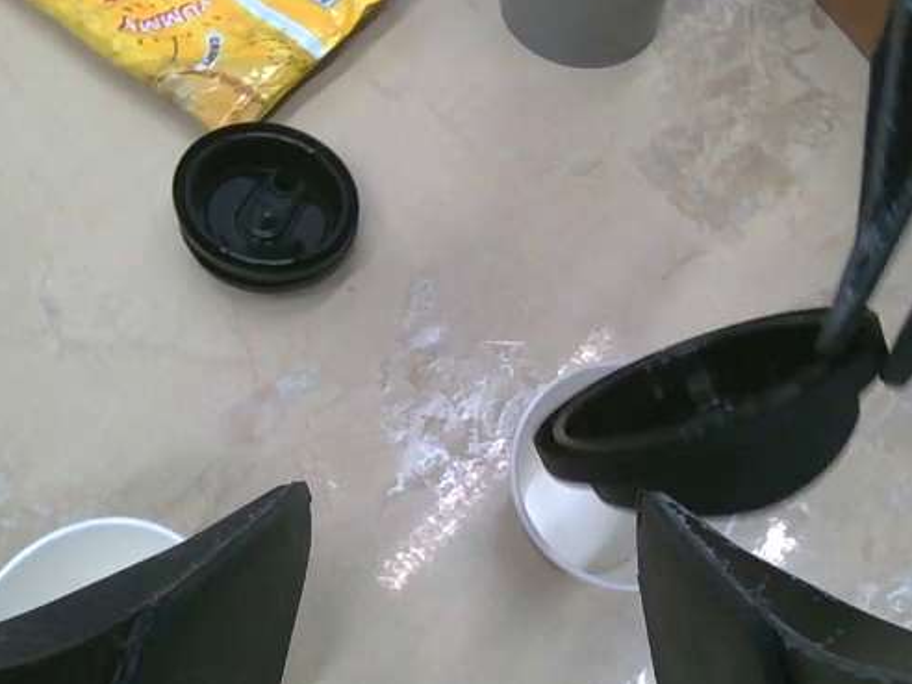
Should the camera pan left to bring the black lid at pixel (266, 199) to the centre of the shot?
Yes

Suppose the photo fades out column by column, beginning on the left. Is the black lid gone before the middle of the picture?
Yes

